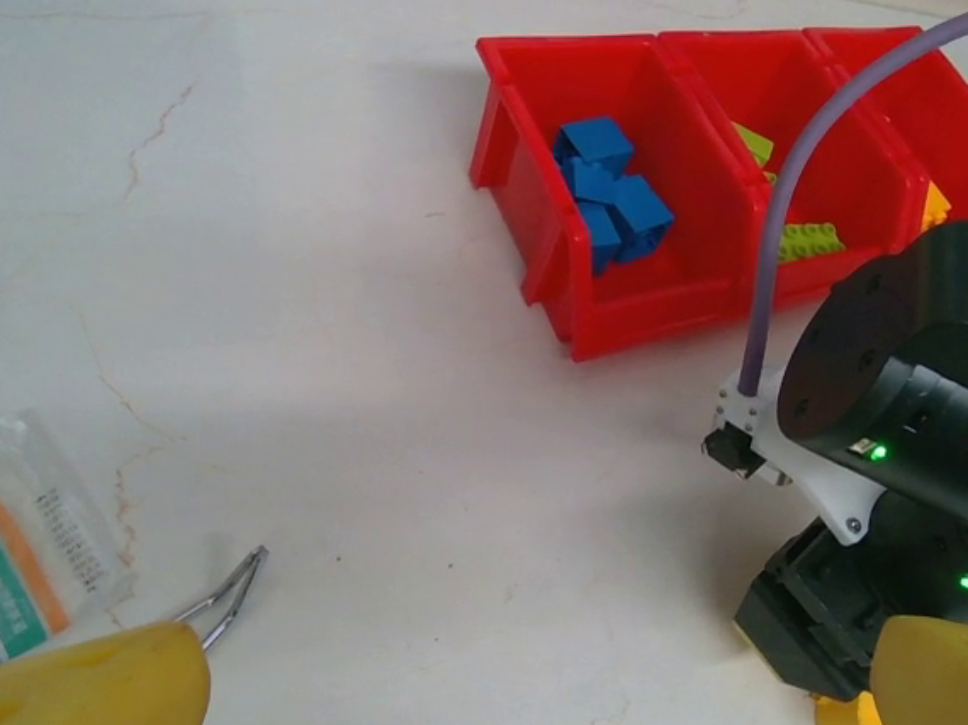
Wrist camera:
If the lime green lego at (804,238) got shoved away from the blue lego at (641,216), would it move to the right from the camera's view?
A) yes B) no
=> A
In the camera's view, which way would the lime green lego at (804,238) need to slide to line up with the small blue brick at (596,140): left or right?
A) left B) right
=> A
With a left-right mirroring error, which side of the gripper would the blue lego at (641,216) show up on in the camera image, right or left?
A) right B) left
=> B
